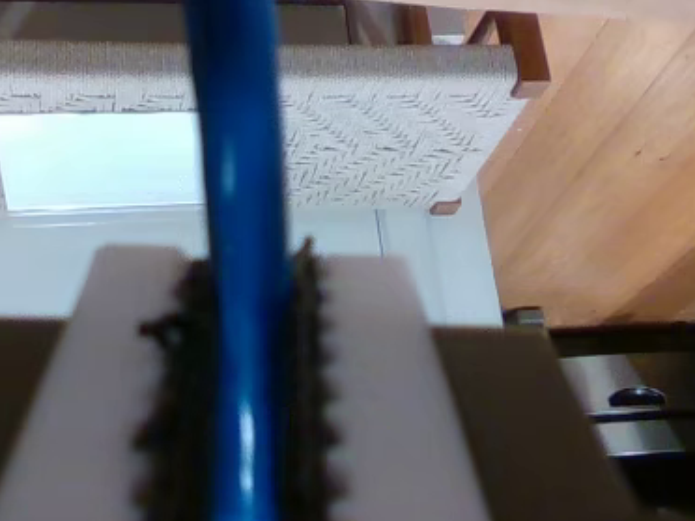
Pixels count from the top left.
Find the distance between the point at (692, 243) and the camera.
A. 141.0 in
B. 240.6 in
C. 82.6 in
A

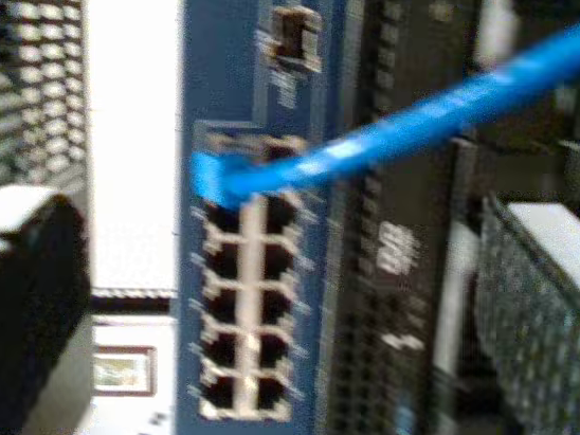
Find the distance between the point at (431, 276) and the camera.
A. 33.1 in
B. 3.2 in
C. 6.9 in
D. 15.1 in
C

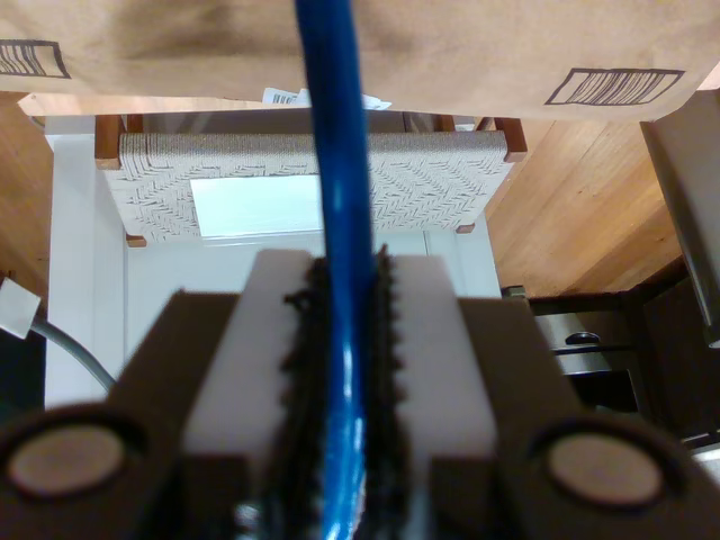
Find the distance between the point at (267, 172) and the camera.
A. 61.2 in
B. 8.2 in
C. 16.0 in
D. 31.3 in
A

